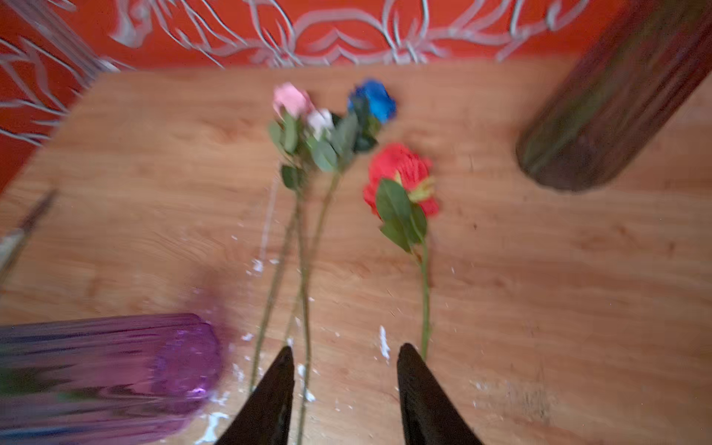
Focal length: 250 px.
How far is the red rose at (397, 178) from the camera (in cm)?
30.1
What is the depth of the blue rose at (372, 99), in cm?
35.1
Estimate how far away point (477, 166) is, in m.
0.333
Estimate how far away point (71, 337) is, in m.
0.182
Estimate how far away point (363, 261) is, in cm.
30.5
